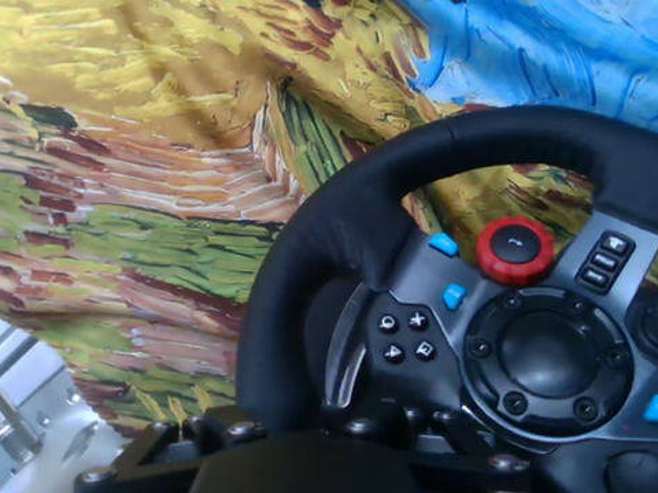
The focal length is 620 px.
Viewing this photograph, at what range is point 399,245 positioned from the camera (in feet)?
0.999

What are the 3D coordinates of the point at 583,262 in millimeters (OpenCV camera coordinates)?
(119, 7, 293)

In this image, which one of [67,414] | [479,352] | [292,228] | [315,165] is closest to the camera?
[479,352]

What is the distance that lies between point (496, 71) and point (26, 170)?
38.0cm

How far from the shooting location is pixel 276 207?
0.460 meters

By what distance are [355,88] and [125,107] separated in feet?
0.599

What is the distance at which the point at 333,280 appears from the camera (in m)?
0.301

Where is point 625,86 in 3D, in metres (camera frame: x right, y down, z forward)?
(0.179, -0.097, 0.380)

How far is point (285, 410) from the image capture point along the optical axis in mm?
268

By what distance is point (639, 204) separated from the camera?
297 millimetres

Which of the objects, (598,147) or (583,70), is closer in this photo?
(598,147)

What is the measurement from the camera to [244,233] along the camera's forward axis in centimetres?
47.3

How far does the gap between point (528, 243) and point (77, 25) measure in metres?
0.375

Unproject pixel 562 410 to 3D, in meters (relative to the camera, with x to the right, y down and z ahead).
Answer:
(0.095, 0.067, 0.257)

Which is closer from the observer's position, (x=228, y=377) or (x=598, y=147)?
(x=598, y=147)

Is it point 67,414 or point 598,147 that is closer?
point 598,147

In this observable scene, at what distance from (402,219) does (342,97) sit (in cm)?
14.6

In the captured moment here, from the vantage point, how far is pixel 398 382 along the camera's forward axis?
0.279m

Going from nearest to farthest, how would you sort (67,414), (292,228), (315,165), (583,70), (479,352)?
(479,352), (292,228), (583,70), (315,165), (67,414)

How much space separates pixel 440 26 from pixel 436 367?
232 mm

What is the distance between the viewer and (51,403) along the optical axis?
0.571 metres

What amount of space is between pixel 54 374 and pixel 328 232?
378 millimetres

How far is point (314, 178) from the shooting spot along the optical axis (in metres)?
0.446
